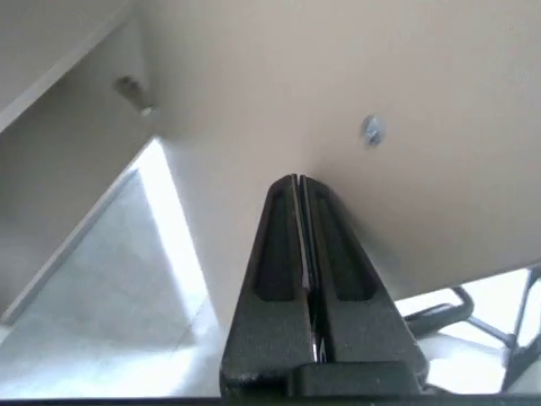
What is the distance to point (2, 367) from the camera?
0.541 meters

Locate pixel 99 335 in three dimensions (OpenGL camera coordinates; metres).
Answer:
(-0.277, -0.215, -0.593)

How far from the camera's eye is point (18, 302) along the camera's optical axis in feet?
1.799

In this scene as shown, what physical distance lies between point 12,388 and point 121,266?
0.227 meters

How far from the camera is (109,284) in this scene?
62.1 cm

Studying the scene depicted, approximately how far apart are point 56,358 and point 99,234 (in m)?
0.203

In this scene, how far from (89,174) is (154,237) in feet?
0.516

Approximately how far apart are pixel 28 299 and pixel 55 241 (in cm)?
9.8

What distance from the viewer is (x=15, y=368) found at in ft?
1.786

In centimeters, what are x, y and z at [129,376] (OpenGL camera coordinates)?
(-23.1, -28.2, -59.5)

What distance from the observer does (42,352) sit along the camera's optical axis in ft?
1.836

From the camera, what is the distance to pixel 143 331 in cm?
61.9

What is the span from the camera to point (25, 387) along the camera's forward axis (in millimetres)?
540

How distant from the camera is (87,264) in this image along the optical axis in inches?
24.33

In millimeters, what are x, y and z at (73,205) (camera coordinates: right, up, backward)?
(-312, -4, -582)

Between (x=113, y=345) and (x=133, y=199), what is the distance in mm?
254

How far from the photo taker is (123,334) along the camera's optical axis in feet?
1.988
